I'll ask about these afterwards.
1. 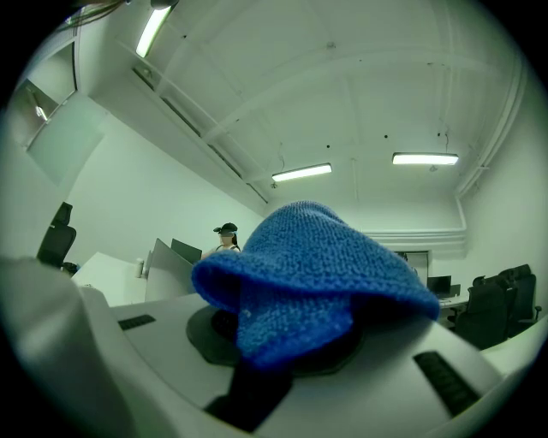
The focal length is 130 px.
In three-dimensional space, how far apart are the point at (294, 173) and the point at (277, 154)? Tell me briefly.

Looks like 0.76 metres.

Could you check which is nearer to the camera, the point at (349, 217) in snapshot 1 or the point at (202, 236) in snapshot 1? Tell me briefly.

The point at (202, 236) in snapshot 1 is nearer the lens.

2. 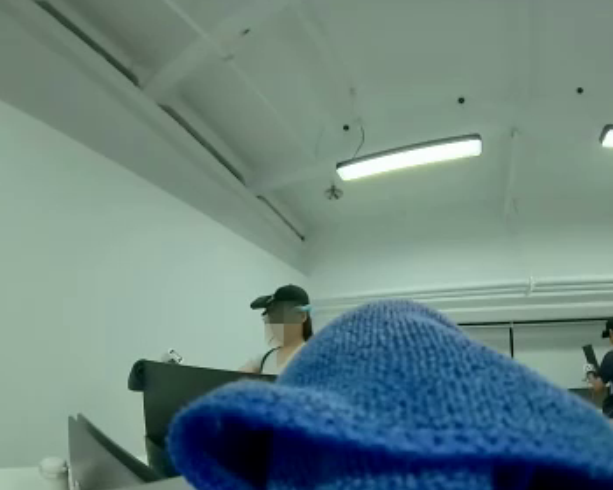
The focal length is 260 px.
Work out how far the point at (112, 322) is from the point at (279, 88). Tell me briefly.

Looks like 2.22 metres.

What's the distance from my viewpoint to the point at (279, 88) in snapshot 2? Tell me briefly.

2.32 metres or so.

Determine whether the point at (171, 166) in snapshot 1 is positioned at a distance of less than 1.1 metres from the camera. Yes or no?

No.

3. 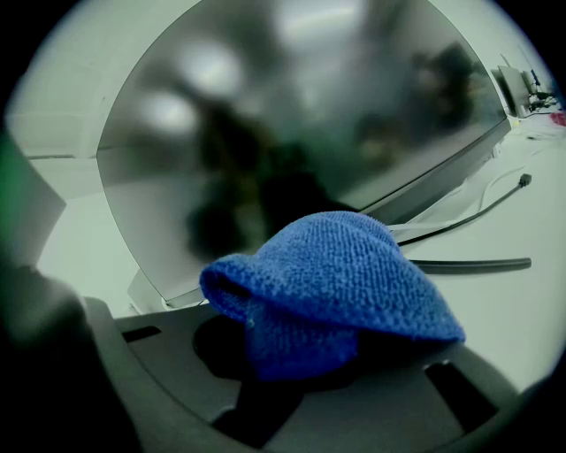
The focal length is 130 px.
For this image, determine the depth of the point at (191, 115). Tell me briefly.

Its depth is about 0.14 metres.

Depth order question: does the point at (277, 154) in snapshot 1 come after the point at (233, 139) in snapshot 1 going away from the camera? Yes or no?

Yes.

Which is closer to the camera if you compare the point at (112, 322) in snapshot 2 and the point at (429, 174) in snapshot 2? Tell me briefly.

That would be the point at (112, 322) in snapshot 2.

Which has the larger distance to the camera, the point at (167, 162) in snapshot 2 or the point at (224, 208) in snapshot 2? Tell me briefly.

The point at (224, 208) in snapshot 2 is deeper.

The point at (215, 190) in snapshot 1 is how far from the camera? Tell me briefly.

Around 2.62 metres.

